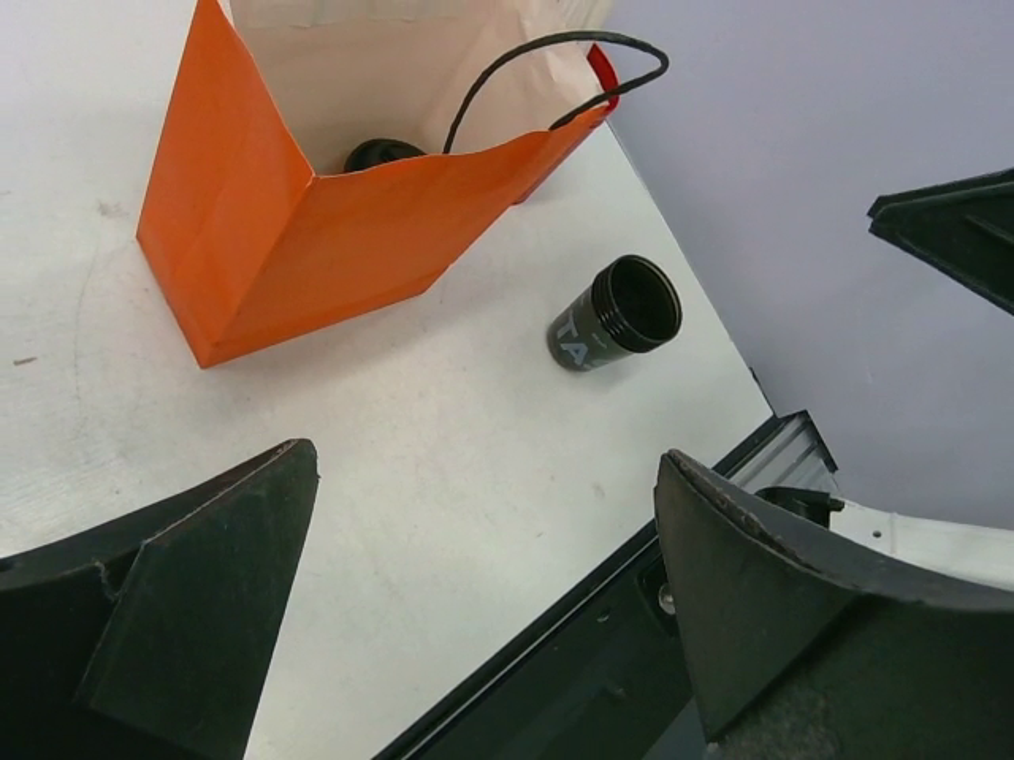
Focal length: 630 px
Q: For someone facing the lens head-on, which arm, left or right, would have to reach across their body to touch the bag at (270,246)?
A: left
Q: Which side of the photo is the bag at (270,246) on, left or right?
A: left
